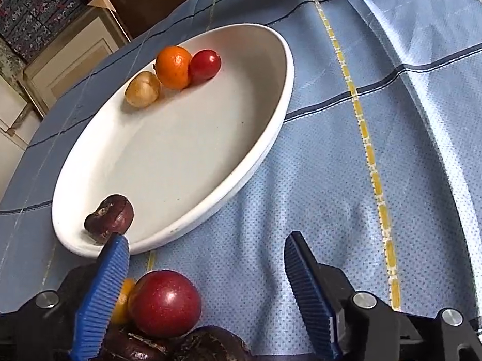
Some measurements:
gripper opening for the cherry tomato at pixel x=204, y=65 (inches)	1.2
the cherry tomato at pixel x=204, y=65 or the red fruit at pixel x=165, y=304 nearer camera	red fruit
